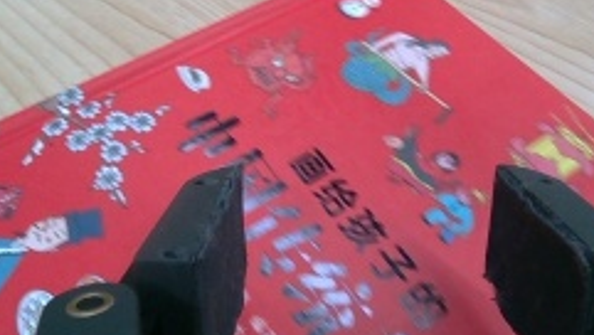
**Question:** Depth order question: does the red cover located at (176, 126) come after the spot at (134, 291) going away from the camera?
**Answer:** yes

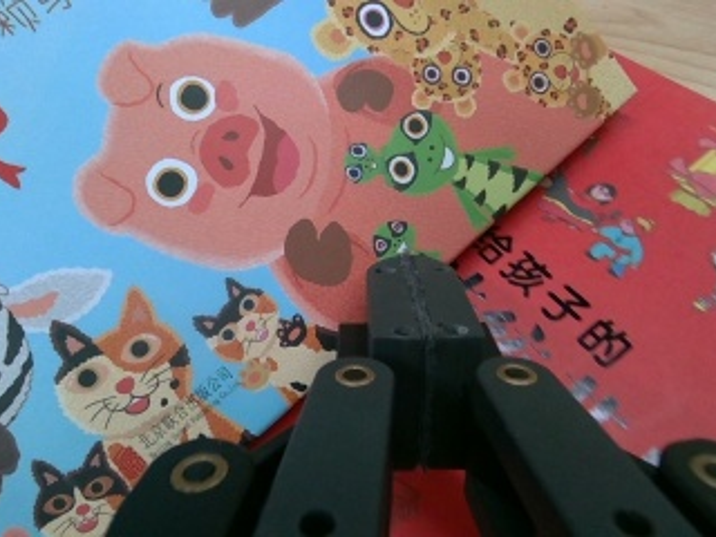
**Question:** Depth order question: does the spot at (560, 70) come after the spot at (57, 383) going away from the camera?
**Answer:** yes

